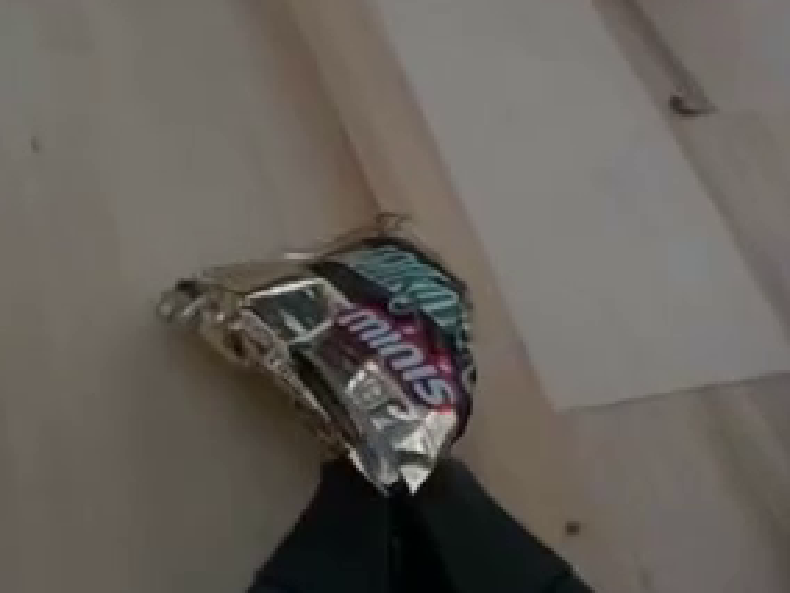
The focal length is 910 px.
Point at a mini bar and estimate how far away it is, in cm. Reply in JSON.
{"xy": [340, 338], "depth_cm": 10.8}
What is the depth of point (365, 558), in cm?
7.8
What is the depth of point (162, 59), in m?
0.150
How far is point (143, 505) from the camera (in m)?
0.109
